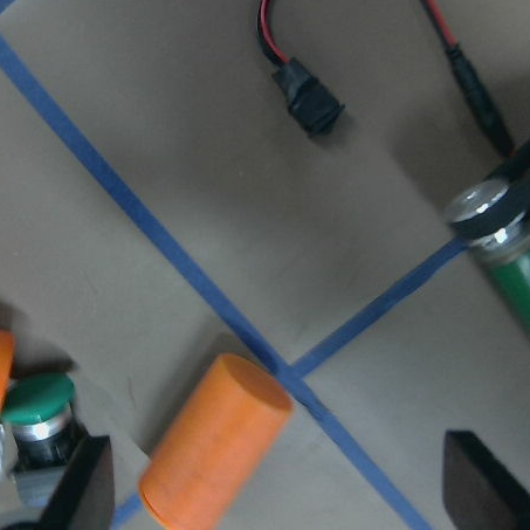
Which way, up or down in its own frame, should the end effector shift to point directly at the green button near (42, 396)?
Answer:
Down.
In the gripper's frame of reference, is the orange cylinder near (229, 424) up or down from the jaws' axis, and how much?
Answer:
Down by 36 mm.
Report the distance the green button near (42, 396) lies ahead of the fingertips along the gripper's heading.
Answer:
104 mm.
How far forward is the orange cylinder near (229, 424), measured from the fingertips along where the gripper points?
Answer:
94 mm.
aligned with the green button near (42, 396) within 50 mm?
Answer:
No.
